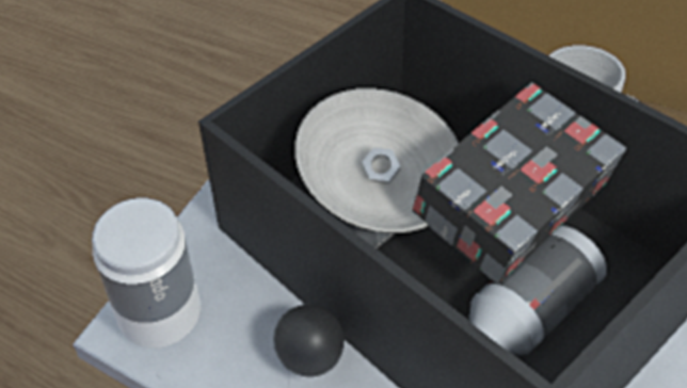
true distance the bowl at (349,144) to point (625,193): 274 mm
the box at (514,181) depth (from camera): 801 mm
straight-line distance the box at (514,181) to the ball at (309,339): 231 mm
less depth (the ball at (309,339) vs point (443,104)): the ball at (309,339)
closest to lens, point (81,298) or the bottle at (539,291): the bottle at (539,291)
